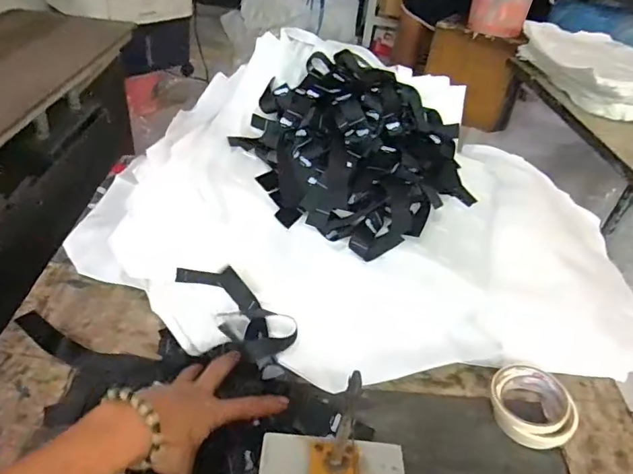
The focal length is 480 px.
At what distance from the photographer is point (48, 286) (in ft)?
2.10

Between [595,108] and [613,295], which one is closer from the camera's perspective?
[613,295]

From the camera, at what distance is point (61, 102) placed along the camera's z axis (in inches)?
31.97

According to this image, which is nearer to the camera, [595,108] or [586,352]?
[586,352]

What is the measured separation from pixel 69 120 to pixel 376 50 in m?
2.17

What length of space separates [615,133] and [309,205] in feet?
3.31

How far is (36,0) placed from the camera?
158.0 cm

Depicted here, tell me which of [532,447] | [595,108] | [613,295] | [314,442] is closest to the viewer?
[314,442]

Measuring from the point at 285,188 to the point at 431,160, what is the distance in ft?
0.84

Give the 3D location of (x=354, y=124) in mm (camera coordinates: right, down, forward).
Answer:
(52, -154, 659)

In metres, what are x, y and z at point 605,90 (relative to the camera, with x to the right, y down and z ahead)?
(0.727, -0.369, 1.220)

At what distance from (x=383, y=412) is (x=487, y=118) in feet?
5.15

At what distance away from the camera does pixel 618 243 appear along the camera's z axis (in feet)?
3.97

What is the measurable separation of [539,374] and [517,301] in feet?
0.33

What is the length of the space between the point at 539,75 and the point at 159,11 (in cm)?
124.7

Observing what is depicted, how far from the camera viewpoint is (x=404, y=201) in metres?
0.65

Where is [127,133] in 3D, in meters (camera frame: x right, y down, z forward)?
(-0.548, -0.300, 1.404)

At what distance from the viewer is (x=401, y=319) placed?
59.1 cm

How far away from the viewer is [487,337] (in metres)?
0.61

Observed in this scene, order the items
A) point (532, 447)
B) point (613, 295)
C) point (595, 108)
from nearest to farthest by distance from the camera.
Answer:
1. point (532, 447)
2. point (613, 295)
3. point (595, 108)

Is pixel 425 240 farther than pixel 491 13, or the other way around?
pixel 491 13

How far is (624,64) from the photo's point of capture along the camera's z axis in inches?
54.78

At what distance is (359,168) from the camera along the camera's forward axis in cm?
65.5
